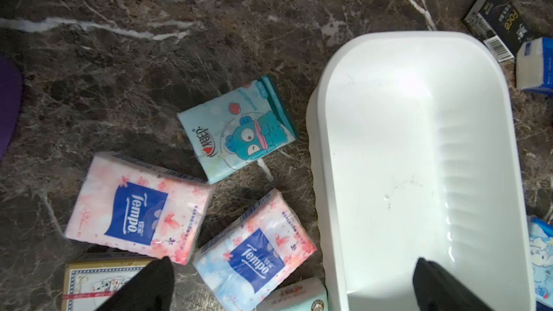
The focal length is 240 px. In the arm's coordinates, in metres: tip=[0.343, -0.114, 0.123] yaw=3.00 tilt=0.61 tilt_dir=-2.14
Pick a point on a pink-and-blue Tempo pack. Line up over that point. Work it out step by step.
Pink-and-blue Tempo pack: pixel (255, 254)
Spot straight below the gripper: (268, 221)
Error right in the image ≈ -0.009 m
Error up in the image ≈ -0.021 m
Image right, in the arm's axes = (cos(yaw), sin(yaw)) = (cos(3.00), sin(3.00)) = (-0.990, 0.141)
Image up, in the arm's axes = (-sin(yaw), cos(yaw)) = (-0.141, -0.990)
Move = error right × image right + error up × image up = -0.009 × (-0.990, 0.141) + (-0.021) × (-0.141, -0.990) = (0.012, 0.020) m
Goal = tip + move = (0.343, -0.114) + (0.012, 0.020) = (0.355, -0.094) m
Length of the move = √(0.012² + 0.020²) = 0.023 m
Lined up to begin with (within 0.02 m)? 0.023 ≥ 0.02, so no
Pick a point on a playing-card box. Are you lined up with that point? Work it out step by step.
Playing-card box: pixel (87, 284)
Spot straight below the gripper: (268, 221)
Error right in the image ≈ -0.114 m
Error up in the image ≈ -0.031 m
Image right, in the arm's axes = (cos(yaw), sin(yaw)) = (cos(3.00), sin(3.00)) = (-0.990, 0.141)
Image up, in the arm's axes = (-sin(yaw), cos(yaw)) = (-0.141, -0.990)
Move = error right × image right + error up × image up = -0.114 × (-0.990, 0.141) + (-0.031) × (-0.141, -0.990) = (0.117, 0.015) m
Goal = tip + move = (0.343, -0.114) + (0.117, 0.015) = (0.460, -0.099) m
Length of the move = √(0.117² + 0.015²) = 0.118 m
Lined up (within 0.02 m)? 0.118 ≥ 0.02, so no
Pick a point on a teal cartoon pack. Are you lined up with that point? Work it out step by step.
Teal cartoon pack: pixel (237, 128)
Spot straight below the gripper: (268, 221)
Error right in the image ≈ -0.023 m
Error up in the image ≈ 0.062 m
Image right, in the arm's axes = (cos(yaw), sin(yaw)) = (cos(3.00), sin(3.00)) = (-0.990, 0.141)
Image up, in the arm's axes = (-sin(yaw), cos(yaw)) = (-0.141, -0.990)
Move = error right × image right + error up × image up = -0.023 × (-0.990, 0.141) + 0.062 × (-0.141, -0.990) = (0.014, -0.065) m
Goal = tip + move = (0.343, -0.114) + (0.014, -0.065) = (0.357, -0.179) m
Length of the move = √(0.014² + (-0.065)²) = 0.066 m
Lined up (within 0.02 m)? 0.066 ≥ 0.02, so no
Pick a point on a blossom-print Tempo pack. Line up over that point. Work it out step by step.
Blossom-print Tempo pack: pixel (138, 206)
Spot straight below the gripper: (268, 221)
Error right in the image ≈ -0.083 m
Error up in the image ≈ 0.014 m
Image right, in the arm's axes = (cos(yaw), sin(yaw)) = (cos(3.00), sin(3.00)) = (-0.990, 0.141)
Image up, in the arm's axes = (-sin(yaw), cos(yaw)) = (-0.141, -0.990)
Move = error right × image right + error up × image up = -0.083 × (-0.990, 0.141) + 0.014 × (-0.141, -0.990) = (0.080, -0.026) m
Goal = tip + move = (0.343, -0.114) + (0.080, -0.026) = (0.423, -0.140) m
Length of the move = √(0.080² + (-0.026)²) = 0.084 m
Lined up to begin with (within 0.02 m)? 0.084 ≥ 0.02, so no
